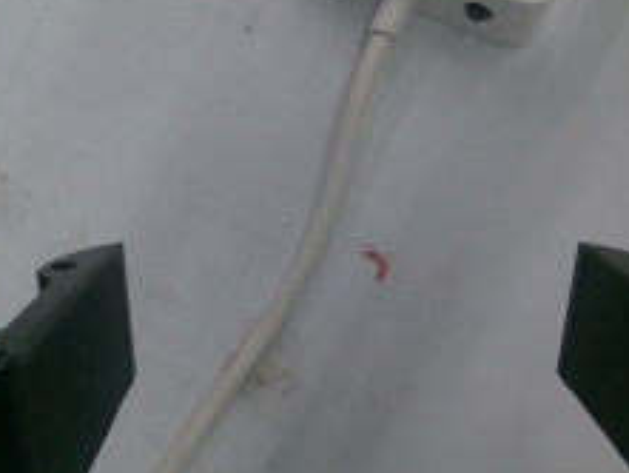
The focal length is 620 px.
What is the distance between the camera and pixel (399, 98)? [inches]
8
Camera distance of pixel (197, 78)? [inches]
9
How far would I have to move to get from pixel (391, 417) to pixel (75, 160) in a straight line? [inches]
6
